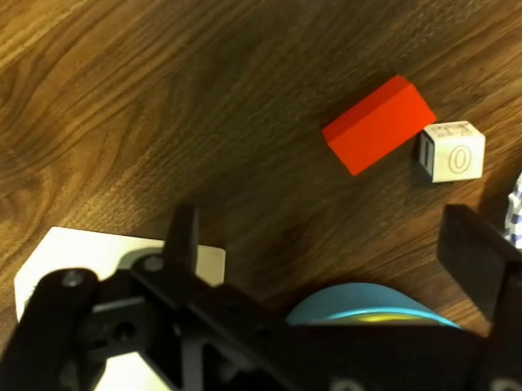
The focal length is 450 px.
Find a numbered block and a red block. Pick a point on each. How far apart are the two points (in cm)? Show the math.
Numbered block: pixel (452, 141), depth ~ 27.8 cm
Red block: pixel (391, 115), depth ~ 27.1 cm
Difference in the image plane ~ 4.2 cm
Depth difference = 27.8 - 27.1 = 0.7 cm
Total distance = sqrt(difference in the image plane**2 + depth difference**2) = sqrt(4.2**2 + 0.7**2) = 4.3 cm
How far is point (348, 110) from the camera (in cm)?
29.8
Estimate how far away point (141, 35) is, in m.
0.283
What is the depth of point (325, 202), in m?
0.330
